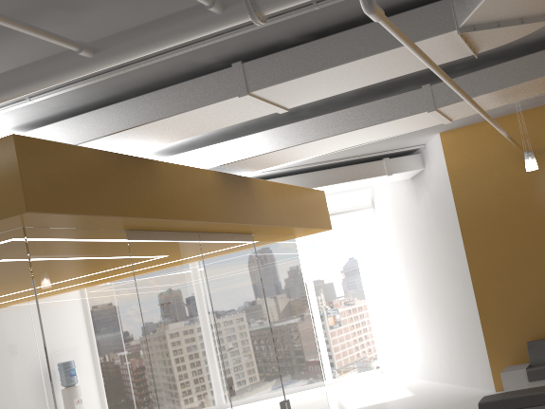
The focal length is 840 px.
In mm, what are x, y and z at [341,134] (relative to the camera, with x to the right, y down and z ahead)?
(863, -869, 10451)

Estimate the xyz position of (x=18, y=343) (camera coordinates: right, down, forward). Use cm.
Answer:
(-238, 131, 806)

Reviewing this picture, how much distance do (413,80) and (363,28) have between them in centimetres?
289

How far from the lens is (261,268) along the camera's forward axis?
1282cm

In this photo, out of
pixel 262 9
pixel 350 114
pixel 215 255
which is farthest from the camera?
pixel 215 255

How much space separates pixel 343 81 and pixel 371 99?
107 inches

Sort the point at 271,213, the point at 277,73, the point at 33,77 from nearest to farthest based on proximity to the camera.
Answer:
the point at 33,77 < the point at 277,73 < the point at 271,213

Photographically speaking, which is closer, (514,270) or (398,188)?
(514,270)

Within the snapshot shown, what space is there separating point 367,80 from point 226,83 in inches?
55.8

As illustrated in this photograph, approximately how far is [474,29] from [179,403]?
5.41 meters

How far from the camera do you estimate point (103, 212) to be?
848 cm

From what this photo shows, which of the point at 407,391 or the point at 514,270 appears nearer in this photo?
the point at 514,270

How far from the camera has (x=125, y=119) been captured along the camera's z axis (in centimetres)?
862

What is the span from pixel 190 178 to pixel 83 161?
6.92 feet

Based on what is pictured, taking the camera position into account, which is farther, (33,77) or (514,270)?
(514,270)

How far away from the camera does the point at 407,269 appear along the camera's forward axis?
17.7 m

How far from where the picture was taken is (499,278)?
45.4ft

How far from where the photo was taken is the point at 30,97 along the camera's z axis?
8308 millimetres

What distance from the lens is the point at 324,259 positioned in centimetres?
2199

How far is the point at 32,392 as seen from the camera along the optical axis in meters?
7.98

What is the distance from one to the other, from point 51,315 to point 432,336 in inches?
404

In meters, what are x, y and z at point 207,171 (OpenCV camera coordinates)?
(-0.82, -0.42, 10.79)

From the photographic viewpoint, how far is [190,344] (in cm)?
1037
